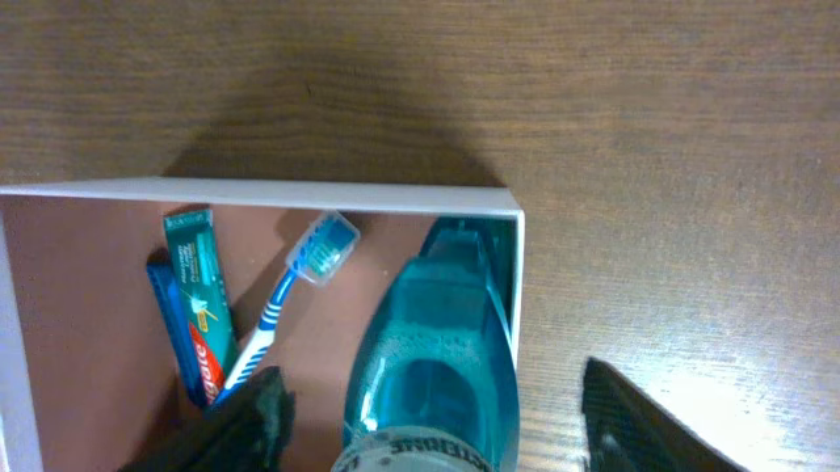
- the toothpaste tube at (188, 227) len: 97 mm.
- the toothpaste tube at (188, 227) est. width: 22 mm.
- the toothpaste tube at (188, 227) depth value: 227 mm.
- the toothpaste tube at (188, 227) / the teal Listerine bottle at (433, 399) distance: 197 mm.
